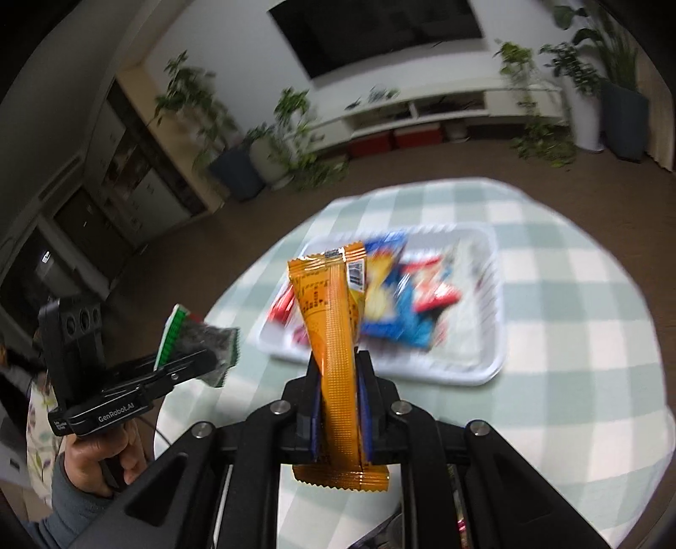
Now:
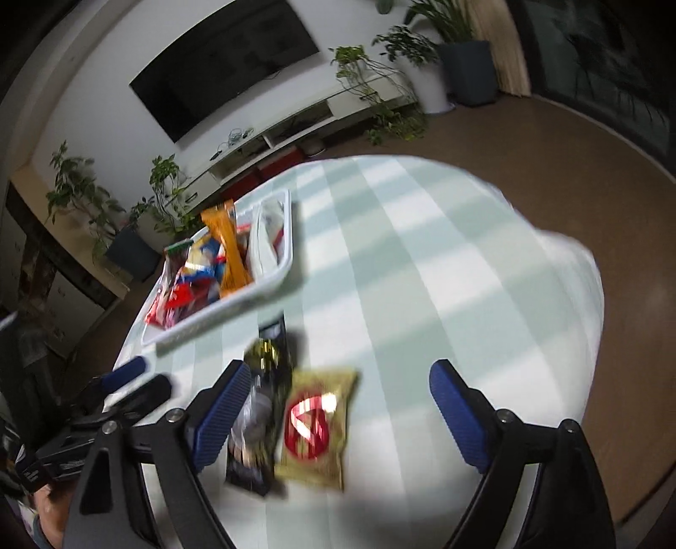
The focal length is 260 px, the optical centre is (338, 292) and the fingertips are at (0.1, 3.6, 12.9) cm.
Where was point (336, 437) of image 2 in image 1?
out of view
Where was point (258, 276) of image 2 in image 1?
[451, 352]
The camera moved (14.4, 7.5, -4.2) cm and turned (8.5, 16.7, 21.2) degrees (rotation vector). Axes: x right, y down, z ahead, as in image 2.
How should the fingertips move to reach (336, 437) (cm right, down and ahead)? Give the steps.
Same point in image 1: out of view, so can't triangulate
Depth ≈ 14.5 cm
Right of the camera ≈ -0.1 cm
Down from the camera ≈ 9.1 cm
From the fingertips = (right, down, depth) - fingertips = (-0.1, 9.1, 14.5) - (0.1, 3.6, 12.9) = (-0.2, 5.5, 1.6) cm
Would the fingertips close on that exact spot? no
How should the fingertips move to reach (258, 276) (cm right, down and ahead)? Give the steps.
Same point in image 1: (451, 352)
Lens distortion: too large to triangulate
Depth ≈ 26.8 cm
Right of the camera ≈ -8.6 cm
Down from the camera ≈ -1.7 cm
From the fingertips = (right, down, depth) - fingertips = (-8.6, -1.7, 26.8) - (0.1, 3.6, 12.9) = (-8.7, -5.3, 13.9) cm
Would the fingertips close on that exact spot? no
